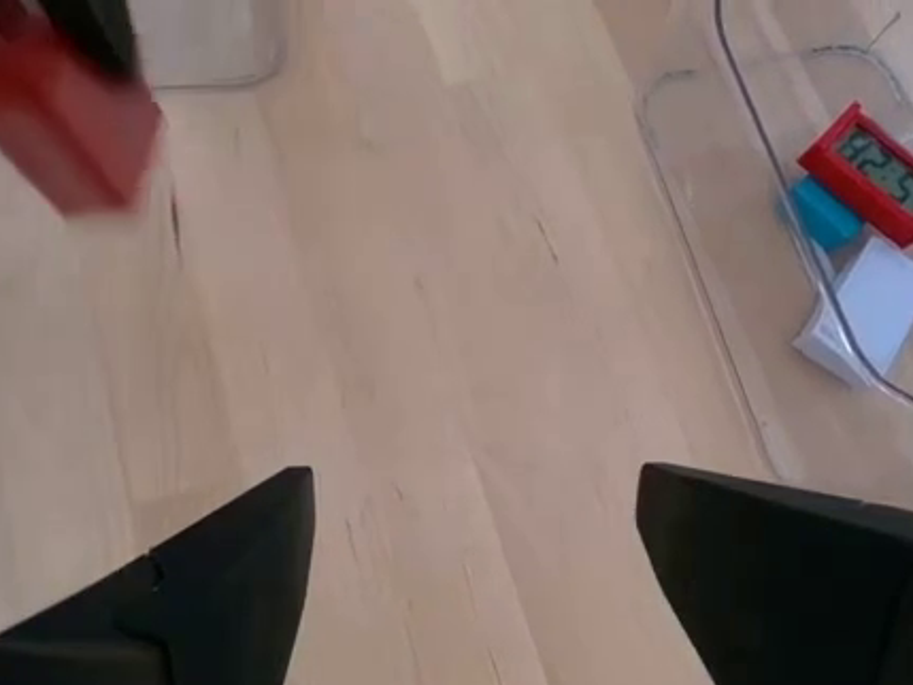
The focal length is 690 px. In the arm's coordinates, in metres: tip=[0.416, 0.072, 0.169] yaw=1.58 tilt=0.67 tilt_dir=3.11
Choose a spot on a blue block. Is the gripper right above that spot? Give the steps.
Blue block: at (833, 224)
Spot straight below the gripper: (433, 562)
Offset right in the image ≈ 0.187 m
Offset up in the image ≈ 0.153 m
Image right, in the arm's axes = (cos(yaw), sin(yaw)) = (cos(1.58), sin(1.58)) = (-0.009, 1.000)
Image up, in the arm's axes = (-sin(yaw), cos(yaw)) = (-1.000, -0.009)
Move = offset right × image right + offset up × image up = 0.187 × (-0.009, 1.000) + 0.153 × (-1.000, -0.009) = (-0.155, 0.186) m
New position = tip + move = (0.416, 0.072) + (-0.155, 0.186) = (0.261, 0.258) m
Length of the move = √((-0.155)² + 0.186²) = 0.242 m
Lined up (within 0.02 m)? 0.242 ≥ 0.02, so no
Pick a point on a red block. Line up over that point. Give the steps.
Red block: at (71, 120)
Spot straight below the gripper: (433, 562)
Offset right in the image ≈ -0.104 m
Offset up in the image ≈ 0.109 m
Image right, in the arm's axes = (cos(yaw), sin(yaw)) = (cos(1.58), sin(1.58)) = (-0.009, 1.000)
Image up, in the arm's axes = (-sin(yaw), cos(yaw)) = (-1.000, -0.009)
Move = offset right × image right + offset up × image up = -0.104 × (-0.009, 1.000) + 0.109 × (-1.000, -0.009) = (-0.108, -0.105) m
New position = tip + move = (0.416, 0.072) + (-0.108, -0.105) = (0.308, -0.033) m
Length of the move = √((-0.108)² + (-0.105)²) = 0.151 m
Already lined up (within 0.02 m)? 0.151 ≥ 0.02, so no
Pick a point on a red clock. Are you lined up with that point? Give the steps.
Red clock: at (894, 190)
Spot straight below the gripper: (433, 562)
Offset right in the image ≈ 0.206 m
Offset up in the image ≈ 0.161 m
Image right, in the arm's axes = (cos(yaw), sin(yaw)) = (cos(1.58), sin(1.58)) = (-0.009, 1.000)
Image up, in the arm's axes = (-sin(yaw), cos(yaw)) = (-1.000, -0.009)
Move = offset right × image right + offset up × image up = 0.206 × (-0.009, 1.000) + 0.161 × (-1.000, -0.009) = (-0.163, 0.205) m
New position = tip + move = (0.416, 0.072) + (-0.163, 0.205) = (0.253, 0.277) m
Length of the move = √((-0.163)² + 0.205²) = 0.262 m
Lined up (within 0.02 m)? 0.262 ≥ 0.02, so no
